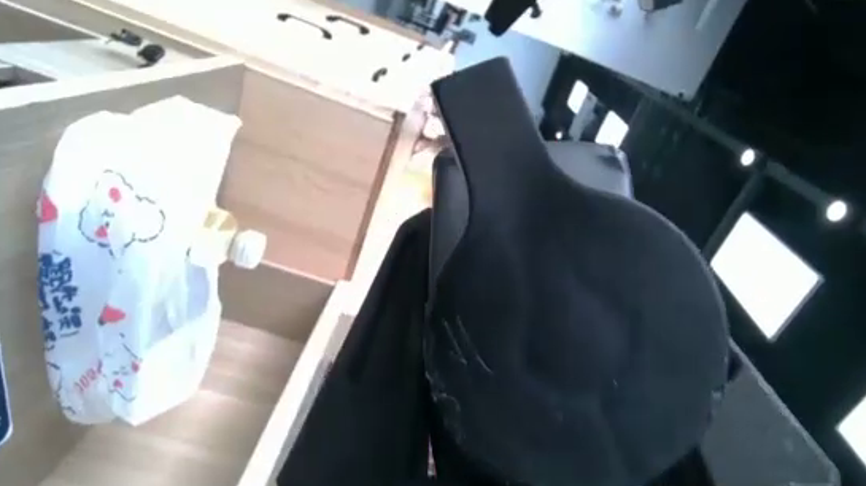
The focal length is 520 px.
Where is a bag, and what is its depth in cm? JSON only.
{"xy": [131, 305], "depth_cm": 47.0}
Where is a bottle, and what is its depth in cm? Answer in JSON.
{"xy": [223, 243], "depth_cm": 52.6}
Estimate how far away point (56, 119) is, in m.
0.444
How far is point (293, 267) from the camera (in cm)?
94.5
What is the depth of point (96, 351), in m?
0.484
